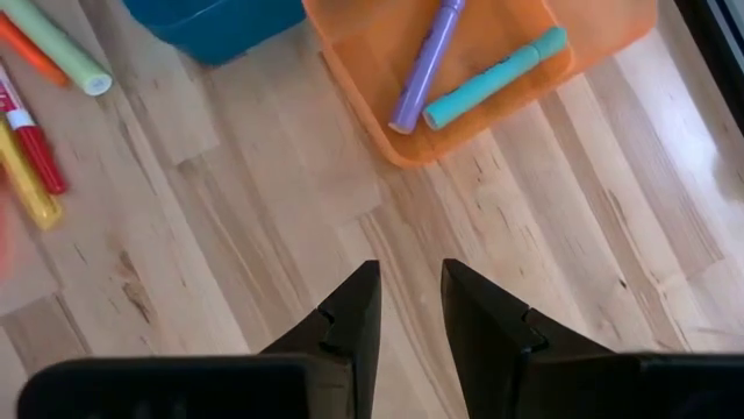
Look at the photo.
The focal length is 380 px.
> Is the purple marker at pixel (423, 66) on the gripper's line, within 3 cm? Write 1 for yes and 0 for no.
0
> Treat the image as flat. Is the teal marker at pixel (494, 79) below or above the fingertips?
Above
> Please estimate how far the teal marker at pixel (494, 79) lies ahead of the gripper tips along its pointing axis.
About 18.5 cm
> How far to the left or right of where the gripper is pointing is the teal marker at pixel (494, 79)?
7.2 cm to the right
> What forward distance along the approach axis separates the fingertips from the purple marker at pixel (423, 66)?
About 18.6 cm
